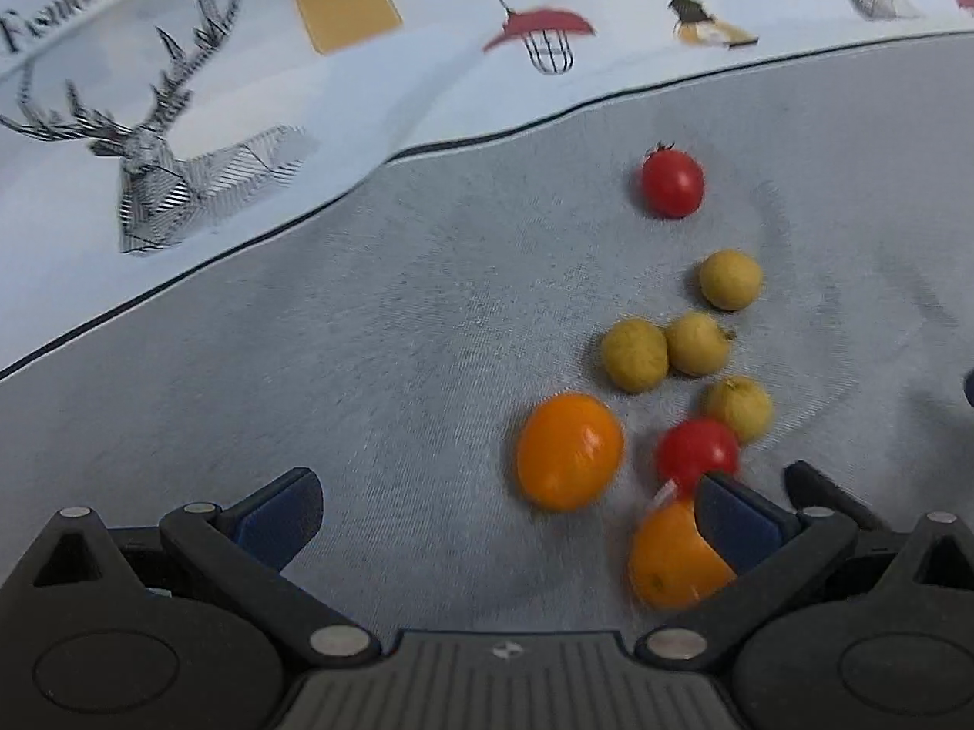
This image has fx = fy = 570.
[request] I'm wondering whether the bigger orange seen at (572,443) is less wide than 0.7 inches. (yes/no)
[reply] No
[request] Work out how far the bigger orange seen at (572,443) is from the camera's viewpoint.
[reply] About 0.181 meters from the camera.
